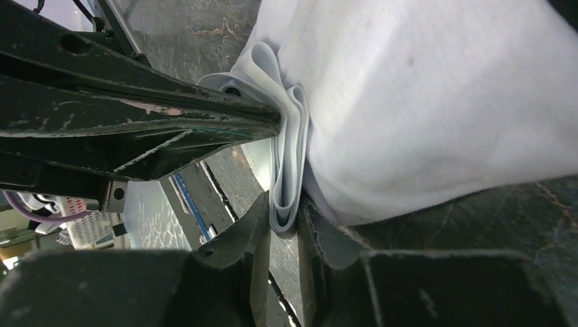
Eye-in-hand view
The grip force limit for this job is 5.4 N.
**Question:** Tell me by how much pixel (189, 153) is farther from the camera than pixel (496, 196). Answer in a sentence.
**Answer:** How much farther pixel (189, 153) is than pixel (496, 196) from the camera: 0.063 m.

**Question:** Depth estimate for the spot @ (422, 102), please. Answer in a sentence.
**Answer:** From the viewpoint of this photo, the spot @ (422, 102) is 0.080 m away.

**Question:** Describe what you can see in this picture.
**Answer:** Dark gripper fingers are at a folded edge of white fabric lying on a dark, veined surface, with another black mechanical part reaching in from the left and some cables and equipment in the background.

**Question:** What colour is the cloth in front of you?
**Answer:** The cloth is white.

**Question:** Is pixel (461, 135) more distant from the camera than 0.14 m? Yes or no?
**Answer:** No

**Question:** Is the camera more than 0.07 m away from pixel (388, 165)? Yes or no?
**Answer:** Yes

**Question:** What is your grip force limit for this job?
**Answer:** 5.4 N.

